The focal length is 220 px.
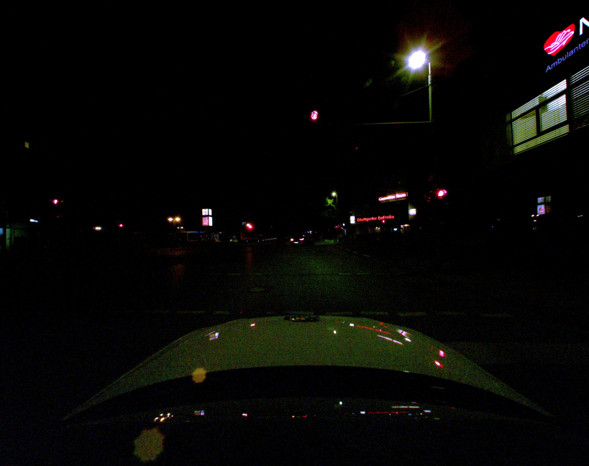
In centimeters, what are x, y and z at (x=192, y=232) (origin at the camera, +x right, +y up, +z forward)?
(-2459, -24, 5104)

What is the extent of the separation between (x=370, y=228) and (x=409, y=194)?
11.6m

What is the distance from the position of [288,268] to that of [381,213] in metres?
30.7

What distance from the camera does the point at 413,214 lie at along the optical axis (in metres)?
33.3

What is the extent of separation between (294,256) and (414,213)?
81.7ft

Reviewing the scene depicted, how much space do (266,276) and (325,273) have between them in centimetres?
219

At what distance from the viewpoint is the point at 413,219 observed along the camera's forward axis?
3424 centimetres

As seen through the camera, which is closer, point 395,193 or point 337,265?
point 337,265

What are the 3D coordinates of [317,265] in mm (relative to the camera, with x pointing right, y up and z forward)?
(892, -1578, 10447)

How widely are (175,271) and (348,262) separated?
321 inches

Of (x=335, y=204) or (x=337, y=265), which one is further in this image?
(x=335, y=204)

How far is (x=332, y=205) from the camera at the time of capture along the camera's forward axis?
38617 mm

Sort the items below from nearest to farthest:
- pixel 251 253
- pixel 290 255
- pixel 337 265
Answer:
pixel 337 265 < pixel 290 255 < pixel 251 253

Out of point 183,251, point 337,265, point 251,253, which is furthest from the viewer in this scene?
point 183,251

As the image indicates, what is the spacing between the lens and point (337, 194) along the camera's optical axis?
1549 inches

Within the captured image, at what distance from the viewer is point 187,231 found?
4985 cm

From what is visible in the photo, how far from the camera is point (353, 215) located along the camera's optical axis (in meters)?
44.2

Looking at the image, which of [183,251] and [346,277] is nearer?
[346,277]

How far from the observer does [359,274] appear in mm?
8174

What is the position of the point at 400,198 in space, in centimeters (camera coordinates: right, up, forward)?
(1572, 510, 3397)

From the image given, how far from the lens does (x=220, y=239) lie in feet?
175

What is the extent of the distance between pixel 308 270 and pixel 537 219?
15.0m

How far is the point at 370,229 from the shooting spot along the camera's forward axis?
134ft
